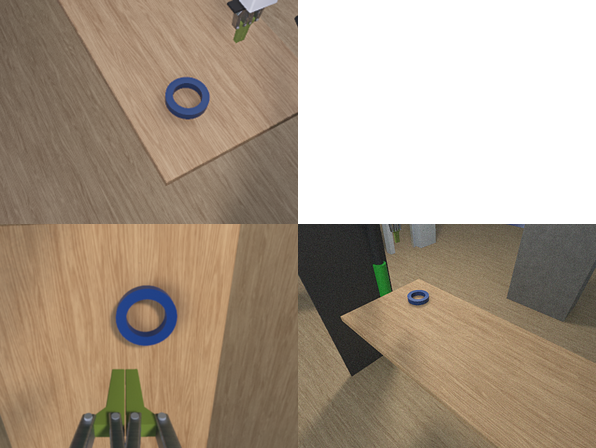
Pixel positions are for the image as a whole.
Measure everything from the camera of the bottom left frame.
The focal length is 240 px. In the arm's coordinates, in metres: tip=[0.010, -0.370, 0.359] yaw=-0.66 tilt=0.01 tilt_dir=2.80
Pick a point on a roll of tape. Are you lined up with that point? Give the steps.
Roll of tape: at (152, 334)
Where the gripper would land: (126, 281)
Error right in the image ≈ 0.051 m
Error up in the image ≈ -0.100 m
Image right, in the arm's axes = (cos(yaw), sin(yaw)) = (cos(-0.66), sin(-0.66)) = (0.790, -0.613)
Image up, in the arm's axes = (-sin(yaw), cos(yaw)) = (0.613, 0.790)
Move = error right * image right + error up * image up = 0.051 * (0.790, -0.613) + (-0.100) * (0.613, 0.790) = (-0.021, -0.110) m
Target = tip + move = (0.010, -0.370) + (-0.021, -0.110) = (-0.011, -0.480) m
Length of the move = sqrt((-0.021)^2 + (-0.110)^2) = 0.112 m
Lined up (within 0.02 m)? 0.112 >= 0.02, so no
